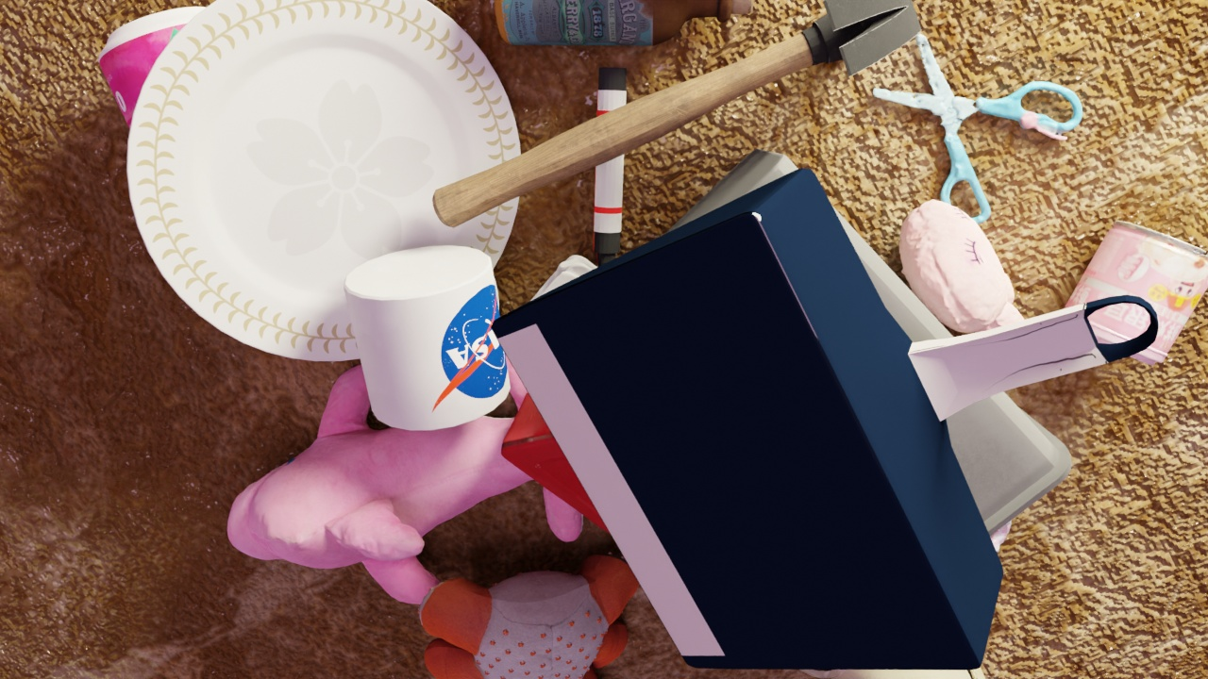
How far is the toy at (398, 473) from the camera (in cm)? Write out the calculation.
Edges: (229, 539), (511, 419)
True span across the line of sight ≈ 21.5 cm
Span in the image = √((511 − 229)² + (539 − 419)²) = 306 px
Focal length ≈ 870 px
Distance = focal length × true span ÷ span in the image = 870 × 21.5 ÷ 306 = 61.1 cm
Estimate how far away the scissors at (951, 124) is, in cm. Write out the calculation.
Edges: (872, 93), (991, 209)
True span across the line of sight ≈ 11.0 cm
Span in the image = √((991 − 872)² + (209 − 93)²) = 166 px
Distance = focal length × true span ÷ span in the image = 870 × 11.0 ÷ 166 = 57.7 cm
